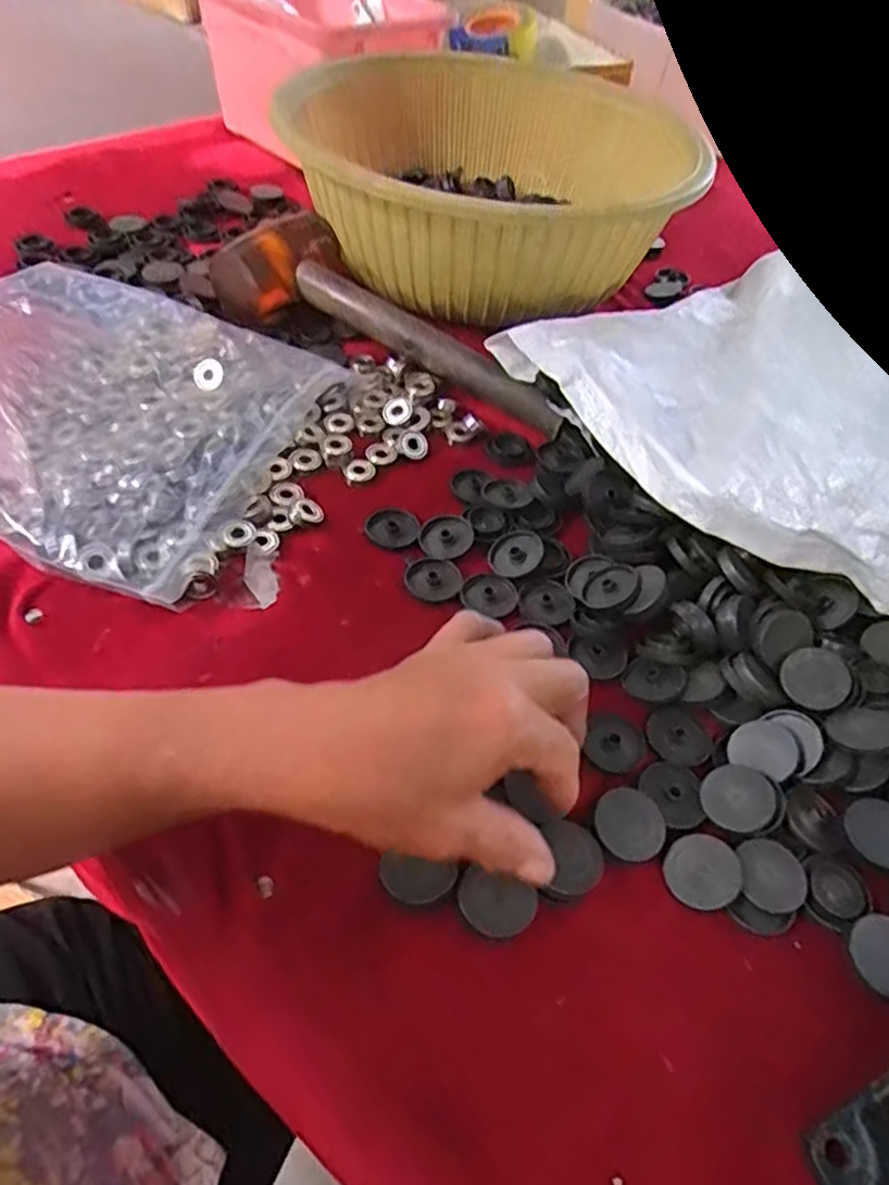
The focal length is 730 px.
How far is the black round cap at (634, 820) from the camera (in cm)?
33.6
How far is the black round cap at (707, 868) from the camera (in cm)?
32.7
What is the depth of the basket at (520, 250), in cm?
63.2
